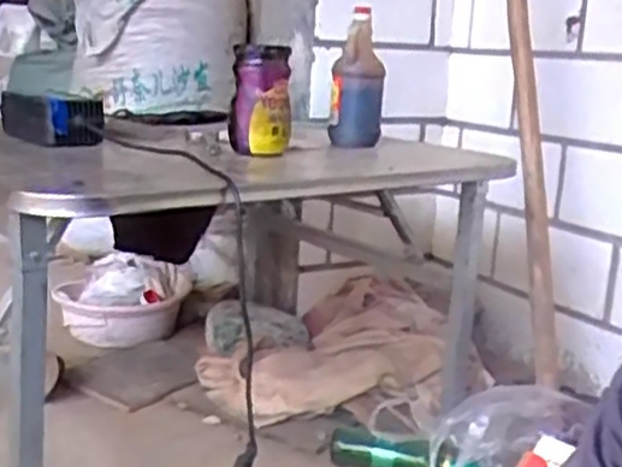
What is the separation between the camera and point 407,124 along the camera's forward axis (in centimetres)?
169.1

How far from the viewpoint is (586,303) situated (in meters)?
1.484

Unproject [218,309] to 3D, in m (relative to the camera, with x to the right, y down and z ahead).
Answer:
(-0.193, 0.159, 1.702)

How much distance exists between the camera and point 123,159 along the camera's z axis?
1.011 m

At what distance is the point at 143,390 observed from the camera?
1.641 m

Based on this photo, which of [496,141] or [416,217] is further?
[416,217]

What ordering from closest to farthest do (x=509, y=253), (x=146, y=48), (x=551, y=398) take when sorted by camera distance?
(x=551, y=398)
(x=509, y=253)
(x=146, y=48)

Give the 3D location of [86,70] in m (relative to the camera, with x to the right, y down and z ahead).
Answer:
(-0.574, -0.416, 2.077)

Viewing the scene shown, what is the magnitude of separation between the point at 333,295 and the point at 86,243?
857 mm

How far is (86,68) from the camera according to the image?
6.850 ft

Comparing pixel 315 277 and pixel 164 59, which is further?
pixel 164 59

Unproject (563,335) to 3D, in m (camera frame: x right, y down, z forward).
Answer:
(0.486, 0.196, 1.600)

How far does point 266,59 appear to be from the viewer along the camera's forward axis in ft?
3.473

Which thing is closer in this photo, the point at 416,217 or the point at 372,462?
the point at 372,462

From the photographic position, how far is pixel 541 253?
4.553 feet

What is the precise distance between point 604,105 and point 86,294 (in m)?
1.187

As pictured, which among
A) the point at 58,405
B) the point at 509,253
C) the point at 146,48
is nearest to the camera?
the point at 58,405

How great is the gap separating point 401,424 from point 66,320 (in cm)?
81.6

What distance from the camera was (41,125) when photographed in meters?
1.082

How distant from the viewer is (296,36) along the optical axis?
157.0 cm

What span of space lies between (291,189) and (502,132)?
2.765ft

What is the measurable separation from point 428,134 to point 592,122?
0.400 meters

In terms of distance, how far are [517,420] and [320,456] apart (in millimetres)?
351
